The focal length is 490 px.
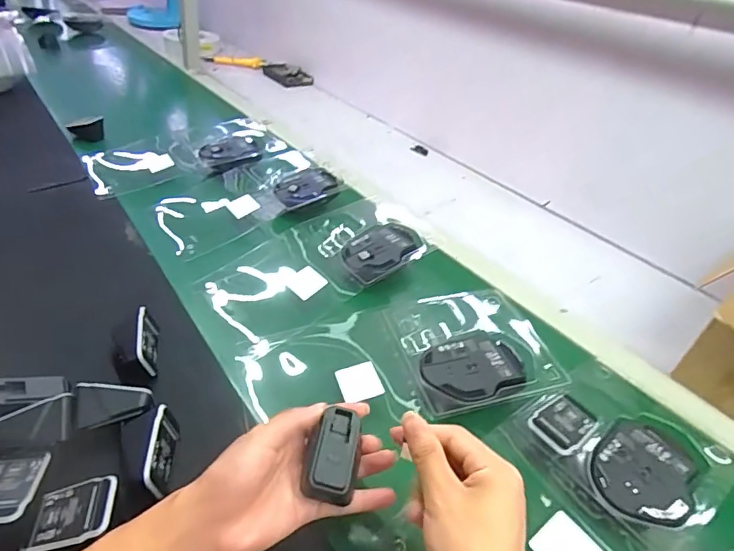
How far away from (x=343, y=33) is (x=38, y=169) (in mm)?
944

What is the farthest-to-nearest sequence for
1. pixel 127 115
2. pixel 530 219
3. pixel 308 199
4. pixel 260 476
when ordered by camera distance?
pixel 127 115
pixel 530 219
pixel 308 199
pixel 260 476

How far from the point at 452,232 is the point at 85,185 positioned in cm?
63.4

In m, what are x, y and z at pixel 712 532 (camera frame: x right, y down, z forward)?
(0.279, 0.208, 0.447)

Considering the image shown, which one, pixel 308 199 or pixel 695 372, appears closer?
pixel 695 372

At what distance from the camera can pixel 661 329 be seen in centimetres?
68.8

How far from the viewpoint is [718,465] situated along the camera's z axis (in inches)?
19.56

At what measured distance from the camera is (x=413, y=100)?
1.394 m

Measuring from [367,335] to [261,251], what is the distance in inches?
9.19

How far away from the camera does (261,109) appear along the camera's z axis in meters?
1.318

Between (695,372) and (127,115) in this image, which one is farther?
(127,115)

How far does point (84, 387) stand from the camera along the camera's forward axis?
1.433 feet

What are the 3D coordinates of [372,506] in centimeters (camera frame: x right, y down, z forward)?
(0.2, 17.6, 39.3)

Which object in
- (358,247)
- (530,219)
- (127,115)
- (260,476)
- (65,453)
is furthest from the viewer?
(127,115)

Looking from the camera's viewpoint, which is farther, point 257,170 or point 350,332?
point 257,170

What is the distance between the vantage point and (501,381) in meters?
0.533

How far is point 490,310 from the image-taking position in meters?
0.623

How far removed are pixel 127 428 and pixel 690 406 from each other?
595mm

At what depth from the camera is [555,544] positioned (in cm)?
42.4

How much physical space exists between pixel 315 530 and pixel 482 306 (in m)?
0.325

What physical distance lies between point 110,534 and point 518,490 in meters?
0.280

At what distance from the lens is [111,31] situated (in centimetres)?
186.6

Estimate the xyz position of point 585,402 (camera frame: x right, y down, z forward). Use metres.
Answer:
(0.216, 0.126, 0.526)
